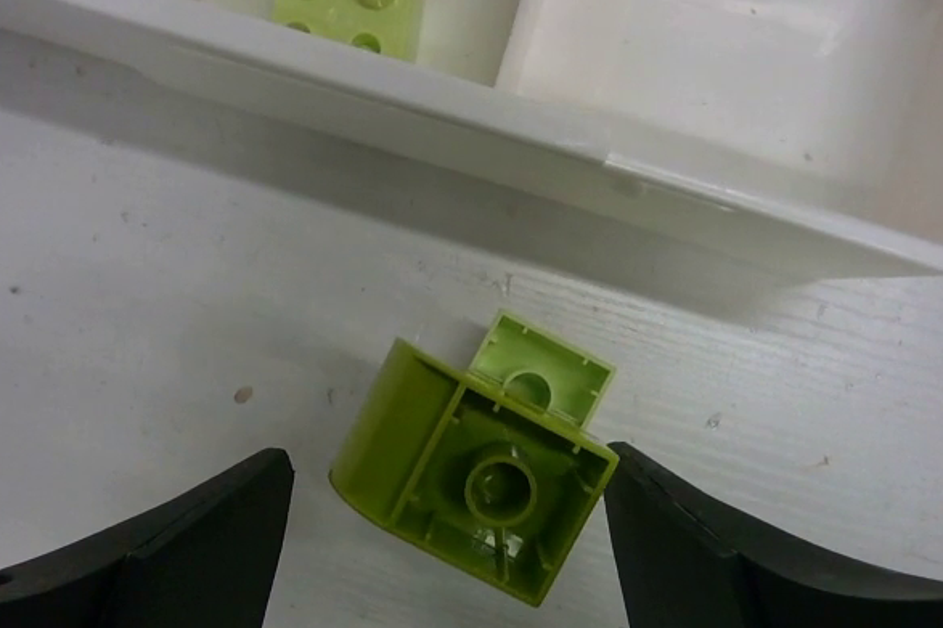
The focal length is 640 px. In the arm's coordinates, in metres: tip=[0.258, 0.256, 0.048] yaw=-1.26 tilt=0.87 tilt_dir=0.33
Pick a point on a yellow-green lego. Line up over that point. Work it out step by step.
Yellow-green lego: at (473, 469)
Spot straight below the gripper: (445, 459)
Gap right in the image ≈ 0.007 m
Gap up in the image ≈ 0.003 m
Image right, in the arm's axes = (cos(yaw), sin(yaw)) = (cos(-1.26), sin(-1.26)) = (0.306, -0.952)
Image up, in the arm's axes = (-sin(yaw), cos(yaw)) = (0.952, 0.306)
Move = gap right · image right + gap up · image up = 0.007 · (0.306, -0.952) + 0.003 · (0.952, 0.306) = (0.005, -0.006) m
New position = tip + move = (0.258, 0.256) + (0.005, -0.006) = (0.263, 0.250) m
Distance to move = √(0.005² + (-0.006)²) = 0.008 m
Lined up to begin with (within 0.02 m)? 0.008 < 0.02, so yes
